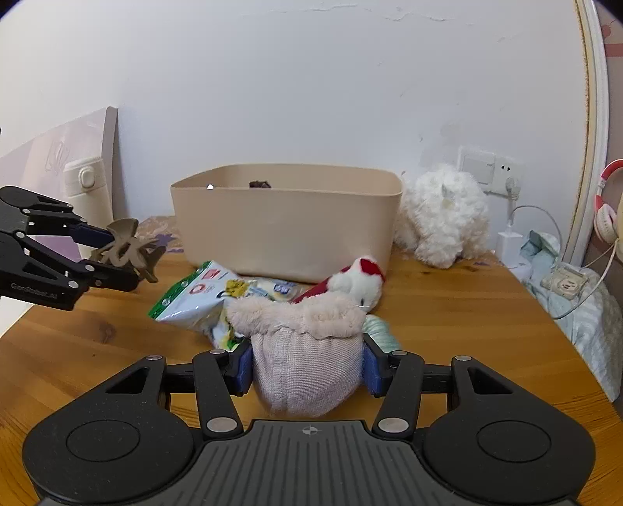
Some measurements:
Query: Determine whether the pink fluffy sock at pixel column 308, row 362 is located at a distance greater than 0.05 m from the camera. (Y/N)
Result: Y
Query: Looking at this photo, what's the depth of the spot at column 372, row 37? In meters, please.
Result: 0.409
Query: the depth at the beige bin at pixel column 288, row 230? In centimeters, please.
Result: 30.5
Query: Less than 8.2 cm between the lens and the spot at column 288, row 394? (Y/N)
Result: N
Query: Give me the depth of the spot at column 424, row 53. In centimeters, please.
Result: 40.9
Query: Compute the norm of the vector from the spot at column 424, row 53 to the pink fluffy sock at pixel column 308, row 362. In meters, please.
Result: 0.597
